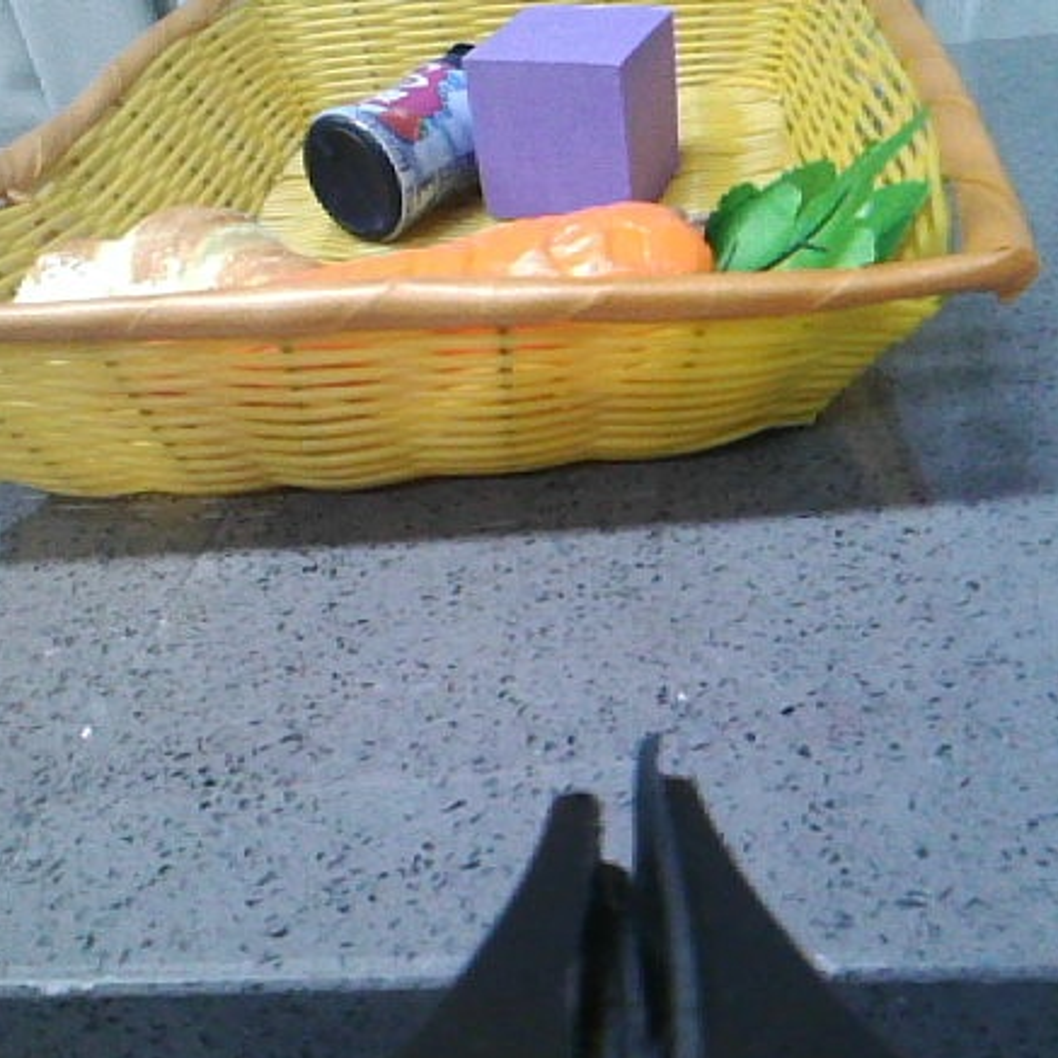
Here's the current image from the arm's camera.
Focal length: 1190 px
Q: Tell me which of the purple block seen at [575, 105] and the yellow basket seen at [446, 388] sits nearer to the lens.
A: yellow basket
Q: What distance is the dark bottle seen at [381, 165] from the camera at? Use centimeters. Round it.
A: 43
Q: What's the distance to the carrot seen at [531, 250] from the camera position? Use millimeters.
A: 263
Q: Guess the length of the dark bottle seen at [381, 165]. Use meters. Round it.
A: 0.07
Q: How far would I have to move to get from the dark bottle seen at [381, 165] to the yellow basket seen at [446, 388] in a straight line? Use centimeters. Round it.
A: 20
